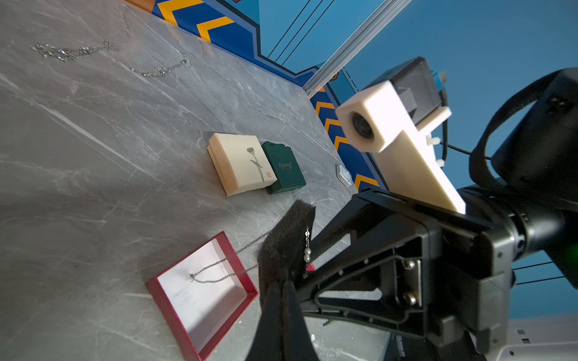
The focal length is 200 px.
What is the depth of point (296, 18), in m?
0.57
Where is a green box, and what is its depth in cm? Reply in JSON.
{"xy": [285, 168], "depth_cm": 38.4}
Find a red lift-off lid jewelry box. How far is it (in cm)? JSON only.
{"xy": [169, 309], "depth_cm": 18.1}
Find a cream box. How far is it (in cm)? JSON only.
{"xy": [247, 163], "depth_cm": 31.6}
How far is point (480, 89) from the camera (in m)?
0.57
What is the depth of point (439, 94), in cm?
11.4
